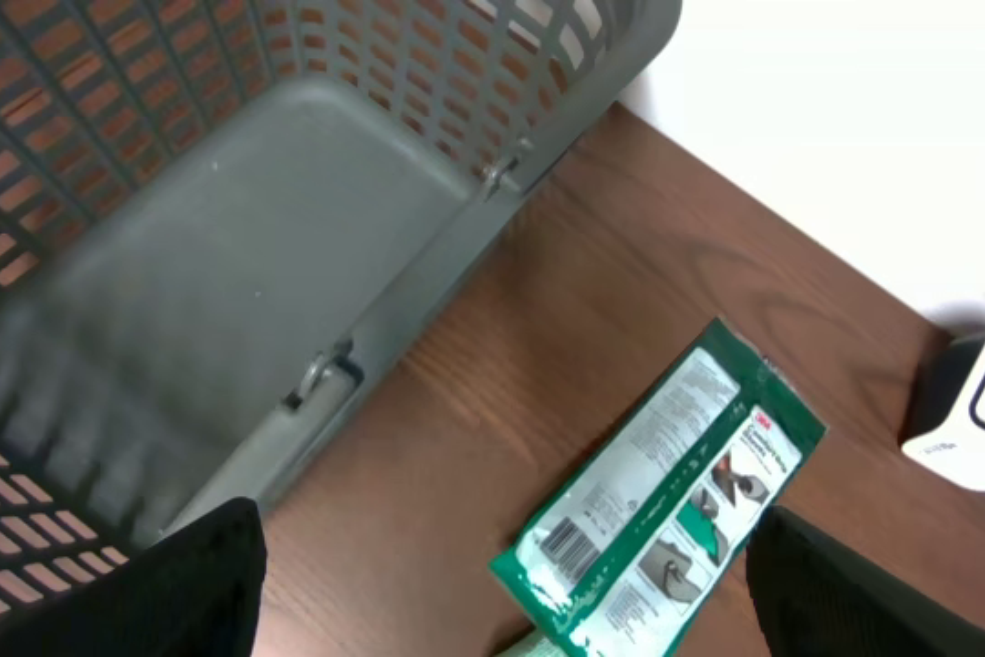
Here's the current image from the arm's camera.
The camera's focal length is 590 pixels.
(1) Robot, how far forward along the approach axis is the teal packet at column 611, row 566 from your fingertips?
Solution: 9.3 inches
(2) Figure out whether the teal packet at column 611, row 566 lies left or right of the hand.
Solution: right
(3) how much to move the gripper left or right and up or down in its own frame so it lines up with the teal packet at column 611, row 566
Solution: right 2.8 inches, down 10.5 inches
